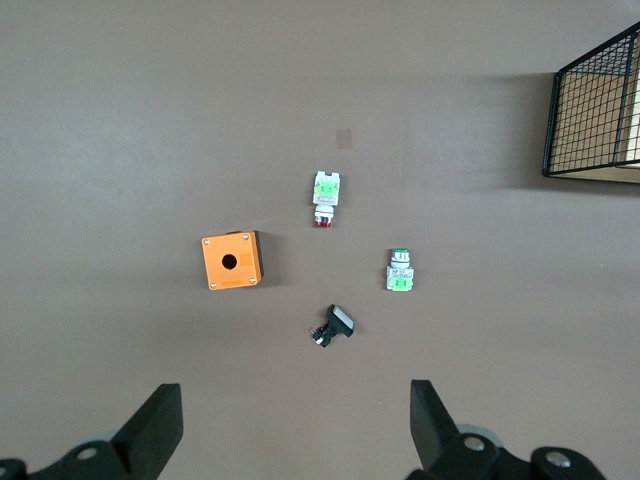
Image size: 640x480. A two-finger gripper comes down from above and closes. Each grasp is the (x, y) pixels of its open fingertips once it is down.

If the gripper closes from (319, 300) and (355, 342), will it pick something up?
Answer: Yes

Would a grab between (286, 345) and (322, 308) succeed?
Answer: No

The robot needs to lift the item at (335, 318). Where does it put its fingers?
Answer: [[319, 302], [349, 343]]

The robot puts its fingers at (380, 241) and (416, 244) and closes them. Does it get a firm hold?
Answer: No

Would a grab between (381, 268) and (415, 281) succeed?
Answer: Yes

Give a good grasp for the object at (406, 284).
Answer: [[380, 268], [415, 268]]

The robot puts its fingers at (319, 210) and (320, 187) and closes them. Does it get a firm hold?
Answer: No

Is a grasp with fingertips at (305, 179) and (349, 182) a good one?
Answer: Yes

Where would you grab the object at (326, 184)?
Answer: [[308, 199], [343, 201]]

